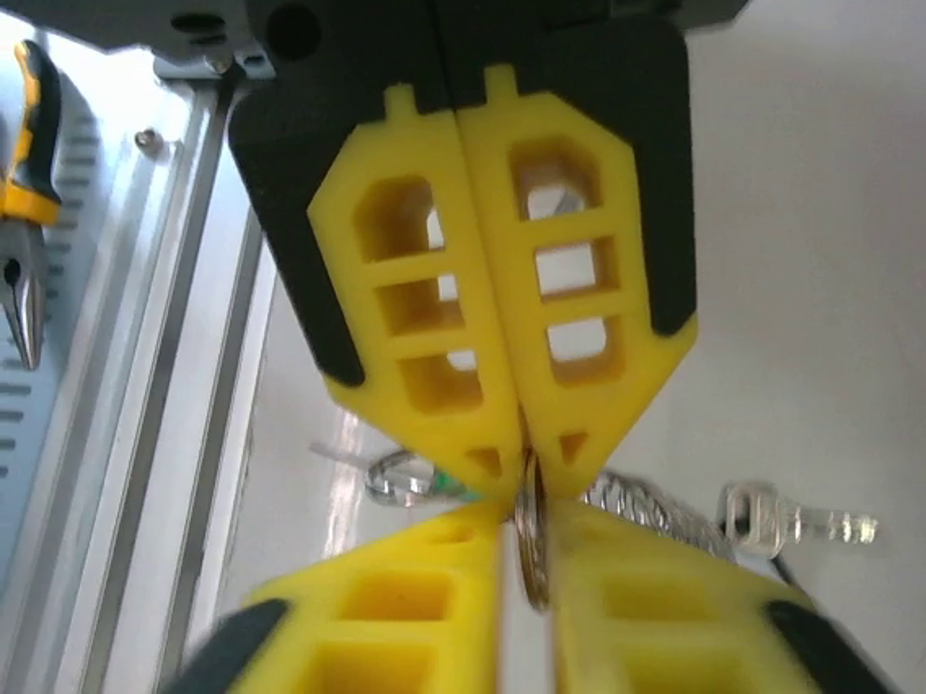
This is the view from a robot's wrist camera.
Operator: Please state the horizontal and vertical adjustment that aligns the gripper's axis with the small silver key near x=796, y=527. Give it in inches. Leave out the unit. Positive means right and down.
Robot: 3.8, 4.0
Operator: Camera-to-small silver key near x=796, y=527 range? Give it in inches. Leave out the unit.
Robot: 9.0
